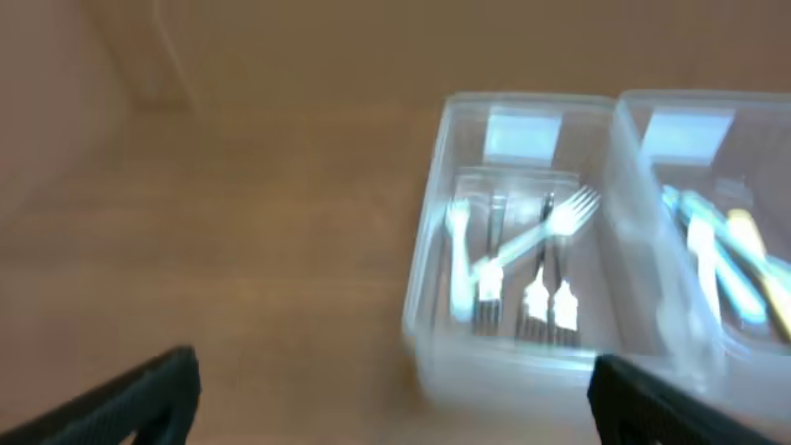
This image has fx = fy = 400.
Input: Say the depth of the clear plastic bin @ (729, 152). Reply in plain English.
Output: 45.6cm, roughly.
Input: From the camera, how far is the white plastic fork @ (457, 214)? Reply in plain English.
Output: I'd estimate 44.3cm.
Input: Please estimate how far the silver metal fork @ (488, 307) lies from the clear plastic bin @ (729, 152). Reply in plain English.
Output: About 34.9cm.
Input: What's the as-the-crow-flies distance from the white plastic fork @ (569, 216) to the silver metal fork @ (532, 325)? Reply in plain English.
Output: 15.4cm or so.
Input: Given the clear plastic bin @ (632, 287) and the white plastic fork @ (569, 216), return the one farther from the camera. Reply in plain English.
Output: That's the white plastic fork.
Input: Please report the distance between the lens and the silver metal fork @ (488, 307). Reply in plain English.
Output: Close to 36.7cm.
